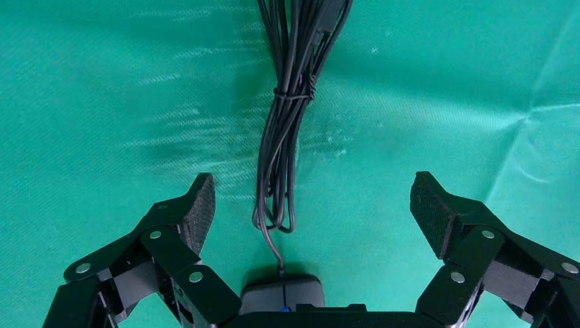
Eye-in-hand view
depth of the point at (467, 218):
108 millimetres.
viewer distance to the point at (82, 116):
137 millimetres.
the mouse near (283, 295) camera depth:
193 millimetres.
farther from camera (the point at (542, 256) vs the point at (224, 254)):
The point at (224, 254).
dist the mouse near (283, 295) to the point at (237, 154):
96 millimetres.
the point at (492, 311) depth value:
268 millimetres.
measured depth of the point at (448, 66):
172 millimetres.
